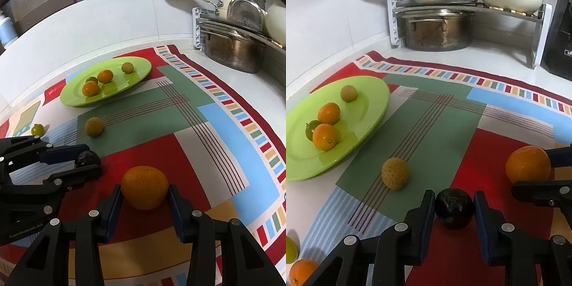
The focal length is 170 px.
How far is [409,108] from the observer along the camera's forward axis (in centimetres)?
23.3

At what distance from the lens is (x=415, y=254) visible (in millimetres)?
64

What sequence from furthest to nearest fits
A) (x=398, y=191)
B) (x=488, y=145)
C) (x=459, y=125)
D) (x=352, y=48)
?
(x=352, y=48) > (x=459, y=125) > (x=488, y=145) > (x=398, y=191)

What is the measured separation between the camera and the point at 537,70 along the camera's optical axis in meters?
0.32

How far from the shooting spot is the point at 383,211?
0.454 feet

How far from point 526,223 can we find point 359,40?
1.613ft

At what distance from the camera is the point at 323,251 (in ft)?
0.37

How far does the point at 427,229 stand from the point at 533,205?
0.10 metres

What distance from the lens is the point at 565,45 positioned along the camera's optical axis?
0.824ft

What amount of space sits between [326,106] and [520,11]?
0.41 meters

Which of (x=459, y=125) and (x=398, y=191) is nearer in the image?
(x=398, y=191)

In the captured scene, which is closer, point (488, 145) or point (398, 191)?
point (398, 191)

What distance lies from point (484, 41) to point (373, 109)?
0.47 meters

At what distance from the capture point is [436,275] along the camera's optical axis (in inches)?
3.90

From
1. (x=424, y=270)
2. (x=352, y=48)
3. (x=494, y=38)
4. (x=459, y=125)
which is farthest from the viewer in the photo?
(x=494, y=38)

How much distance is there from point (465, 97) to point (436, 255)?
0.21 metres

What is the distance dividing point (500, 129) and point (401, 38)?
42.2cm

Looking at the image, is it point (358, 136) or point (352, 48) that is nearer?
point (358, 136)

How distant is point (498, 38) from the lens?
46.8cm

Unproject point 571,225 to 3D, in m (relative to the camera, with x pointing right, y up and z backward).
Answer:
(0.071, -0.042, -0.057)

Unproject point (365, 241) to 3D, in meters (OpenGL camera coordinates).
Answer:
(-0.034, -0.048, -0.072)

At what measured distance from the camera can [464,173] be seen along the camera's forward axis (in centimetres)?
15.7

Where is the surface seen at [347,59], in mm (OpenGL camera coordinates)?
(-199, 196, -338)
